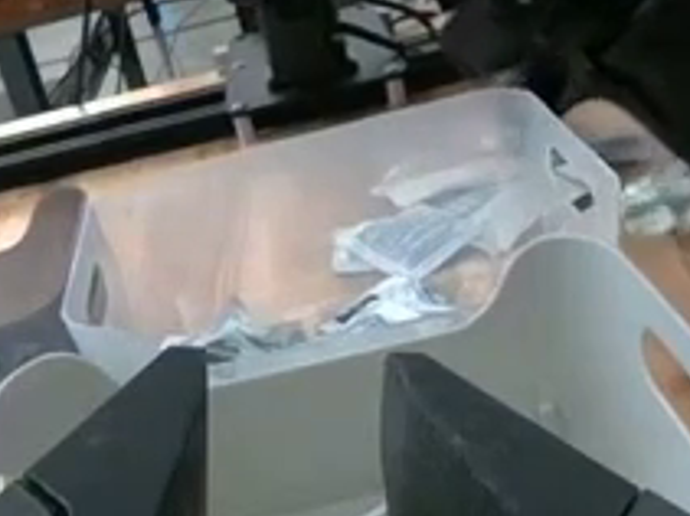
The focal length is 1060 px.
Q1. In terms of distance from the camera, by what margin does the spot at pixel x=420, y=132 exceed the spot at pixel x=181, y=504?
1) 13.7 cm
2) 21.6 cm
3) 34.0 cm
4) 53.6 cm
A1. 4

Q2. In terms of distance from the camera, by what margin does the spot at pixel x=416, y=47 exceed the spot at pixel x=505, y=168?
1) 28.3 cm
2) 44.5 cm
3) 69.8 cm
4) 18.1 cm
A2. 4

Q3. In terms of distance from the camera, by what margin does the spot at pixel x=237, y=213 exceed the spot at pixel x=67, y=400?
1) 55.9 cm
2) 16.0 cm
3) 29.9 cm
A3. 3

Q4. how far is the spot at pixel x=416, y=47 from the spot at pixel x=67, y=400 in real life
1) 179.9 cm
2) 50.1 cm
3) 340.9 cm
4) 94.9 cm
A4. 2

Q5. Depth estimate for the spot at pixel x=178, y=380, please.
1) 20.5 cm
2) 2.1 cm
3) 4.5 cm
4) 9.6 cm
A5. 4

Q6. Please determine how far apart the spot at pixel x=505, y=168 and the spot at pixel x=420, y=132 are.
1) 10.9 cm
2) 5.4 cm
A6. 2

